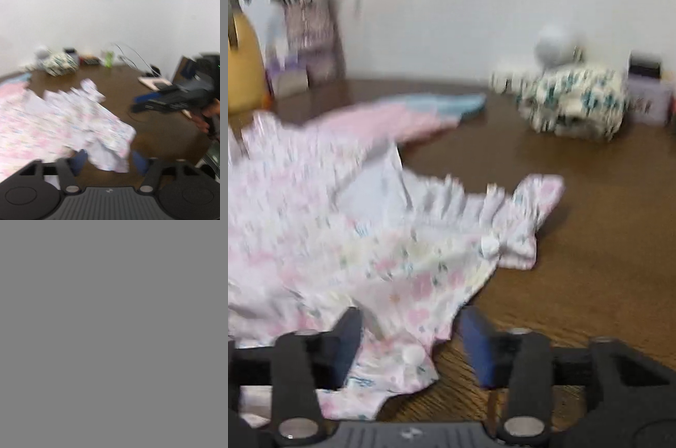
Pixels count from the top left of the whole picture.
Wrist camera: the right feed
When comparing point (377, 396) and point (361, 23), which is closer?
point (377, 396)

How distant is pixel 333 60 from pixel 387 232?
0.861 metres

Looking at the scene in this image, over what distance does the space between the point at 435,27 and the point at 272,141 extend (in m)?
0.497

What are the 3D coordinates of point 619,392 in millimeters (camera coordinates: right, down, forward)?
(35, 34, 68)

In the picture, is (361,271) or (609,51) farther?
(609,51)

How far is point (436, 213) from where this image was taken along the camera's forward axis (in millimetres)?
338

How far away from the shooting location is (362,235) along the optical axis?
32.0cm

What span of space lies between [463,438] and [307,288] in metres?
0.238

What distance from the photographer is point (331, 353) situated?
3.52 inches

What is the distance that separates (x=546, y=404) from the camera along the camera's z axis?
65mm

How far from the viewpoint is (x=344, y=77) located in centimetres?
96.9

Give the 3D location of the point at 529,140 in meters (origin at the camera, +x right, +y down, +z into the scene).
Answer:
(0.105, -0.111, 0.500)

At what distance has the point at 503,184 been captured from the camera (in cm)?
40.3

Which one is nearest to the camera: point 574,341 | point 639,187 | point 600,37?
point 574,341

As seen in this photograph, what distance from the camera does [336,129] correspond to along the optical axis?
533 mm

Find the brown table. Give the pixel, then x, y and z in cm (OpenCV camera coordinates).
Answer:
(646, 234), at (17.5, 0.9, 31.4)

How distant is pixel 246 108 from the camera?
0.828m

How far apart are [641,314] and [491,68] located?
0.660 metres
